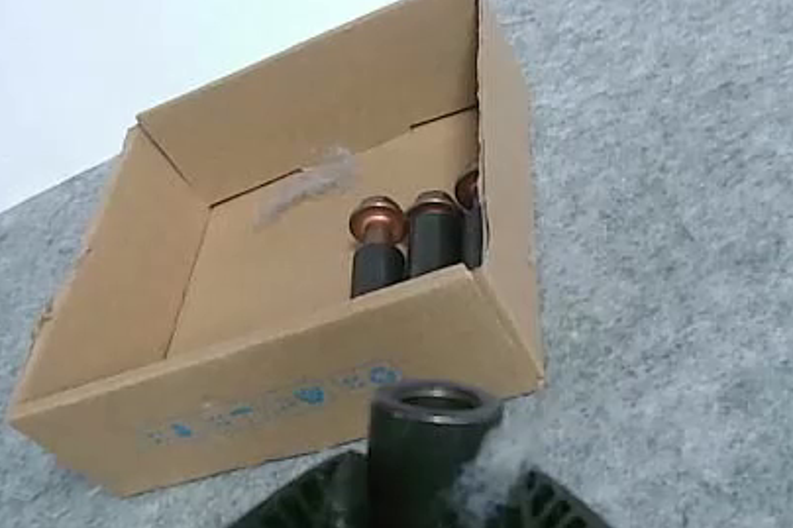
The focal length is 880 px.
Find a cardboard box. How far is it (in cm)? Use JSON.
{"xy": [275, 399], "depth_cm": 24.2}
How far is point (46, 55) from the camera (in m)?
0.43
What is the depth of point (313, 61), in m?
0.34
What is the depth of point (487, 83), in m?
0.27
